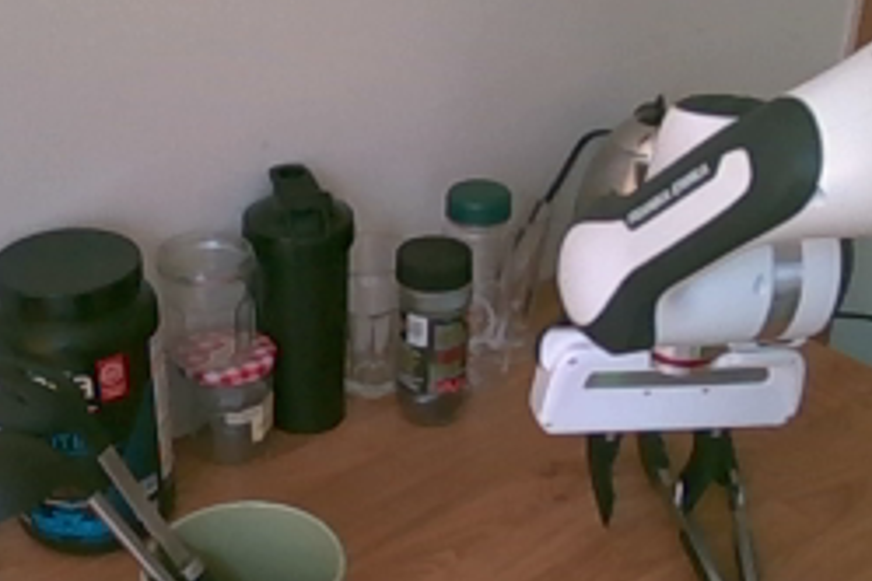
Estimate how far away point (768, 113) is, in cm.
68.2
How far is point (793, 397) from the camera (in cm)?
102.0
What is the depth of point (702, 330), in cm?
83.9
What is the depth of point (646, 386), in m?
1.005
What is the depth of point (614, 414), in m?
1.015
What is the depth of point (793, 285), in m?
0.832
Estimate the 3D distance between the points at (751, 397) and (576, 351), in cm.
14.3
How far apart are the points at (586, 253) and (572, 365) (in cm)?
17.0
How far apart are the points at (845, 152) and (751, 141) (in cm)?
4.9
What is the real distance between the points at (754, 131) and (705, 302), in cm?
16.1
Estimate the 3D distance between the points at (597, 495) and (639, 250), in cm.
32.4
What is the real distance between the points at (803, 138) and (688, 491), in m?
0.473
